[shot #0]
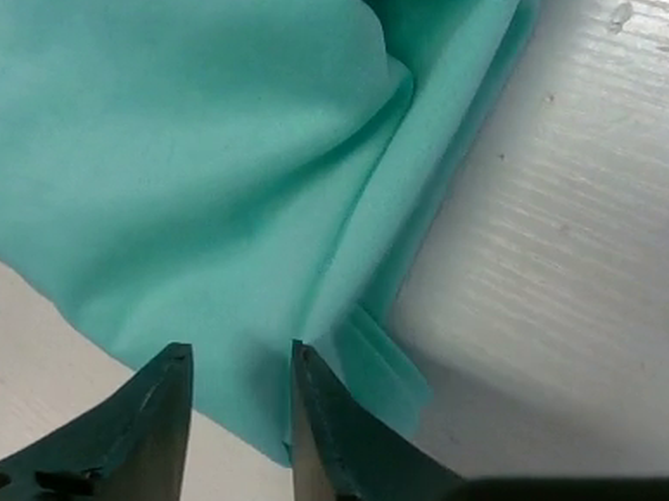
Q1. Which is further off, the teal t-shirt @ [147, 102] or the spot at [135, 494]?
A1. The teal t-shirt @ [147, 102].

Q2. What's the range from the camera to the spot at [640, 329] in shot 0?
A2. 16.5 centimetres.

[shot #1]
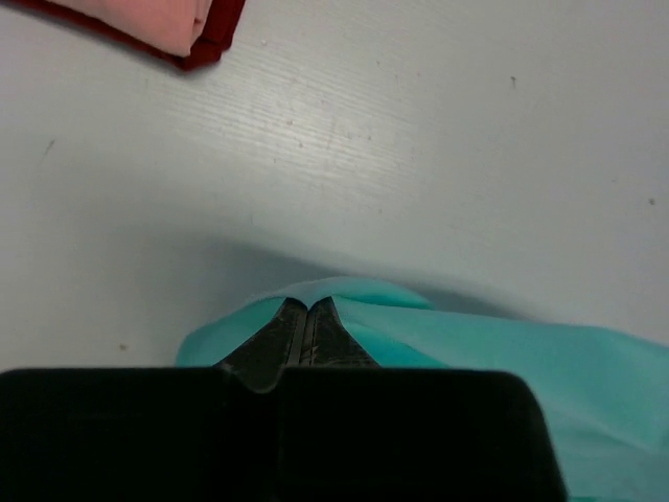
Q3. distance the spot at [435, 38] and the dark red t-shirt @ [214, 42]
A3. 17.8 centimetres.

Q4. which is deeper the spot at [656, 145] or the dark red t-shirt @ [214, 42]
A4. The spot at [656, 145].

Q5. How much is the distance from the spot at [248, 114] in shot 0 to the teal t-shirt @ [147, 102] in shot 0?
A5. 3.3 centimetres.

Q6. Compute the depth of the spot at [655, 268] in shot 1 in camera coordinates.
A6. 43.8 centimetres.

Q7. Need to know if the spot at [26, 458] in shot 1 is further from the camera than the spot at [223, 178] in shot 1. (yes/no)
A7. No.

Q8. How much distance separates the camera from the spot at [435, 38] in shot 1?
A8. 33.6 centimetres.

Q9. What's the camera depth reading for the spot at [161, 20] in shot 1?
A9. 23.8 centimetres.

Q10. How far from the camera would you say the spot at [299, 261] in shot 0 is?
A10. 16.4 centimetres.

